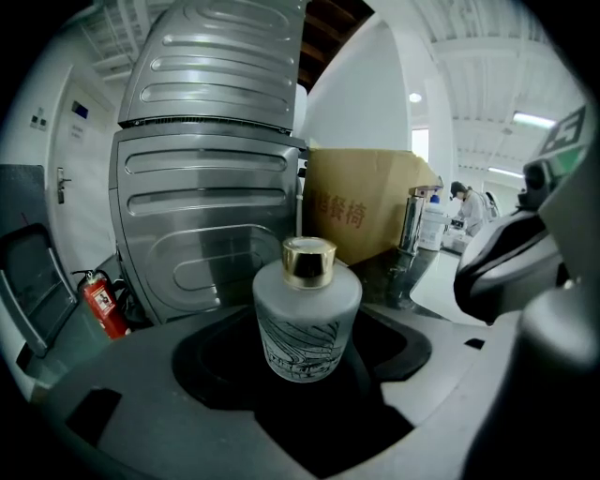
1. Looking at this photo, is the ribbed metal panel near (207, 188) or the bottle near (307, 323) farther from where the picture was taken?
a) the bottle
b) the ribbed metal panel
b)
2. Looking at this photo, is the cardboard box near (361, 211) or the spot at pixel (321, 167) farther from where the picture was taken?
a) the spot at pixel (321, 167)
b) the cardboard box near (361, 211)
a)
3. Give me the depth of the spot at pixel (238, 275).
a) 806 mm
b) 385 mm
b)
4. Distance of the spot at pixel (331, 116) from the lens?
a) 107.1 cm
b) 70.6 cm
a)
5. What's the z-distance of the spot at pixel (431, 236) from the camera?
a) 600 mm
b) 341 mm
b)
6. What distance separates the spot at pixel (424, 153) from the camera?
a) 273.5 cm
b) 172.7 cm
a)
